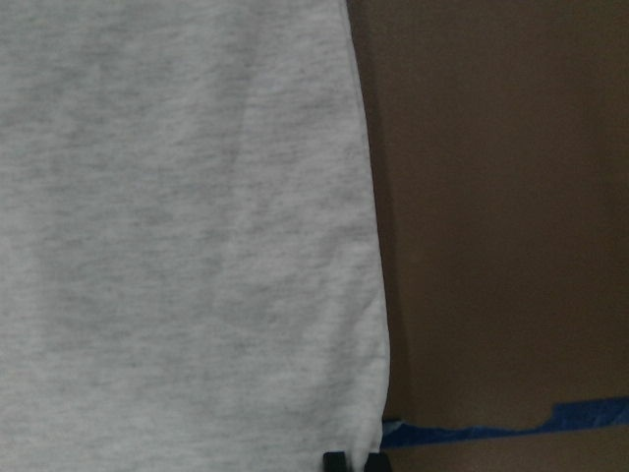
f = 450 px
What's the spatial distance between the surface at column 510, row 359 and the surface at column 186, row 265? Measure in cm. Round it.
11
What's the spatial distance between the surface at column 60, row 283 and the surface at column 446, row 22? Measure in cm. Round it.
15
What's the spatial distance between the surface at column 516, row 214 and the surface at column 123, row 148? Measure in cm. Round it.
13
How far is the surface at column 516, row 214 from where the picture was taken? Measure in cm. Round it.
15
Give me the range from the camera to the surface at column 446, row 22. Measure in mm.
144
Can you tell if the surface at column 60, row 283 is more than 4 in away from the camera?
yep
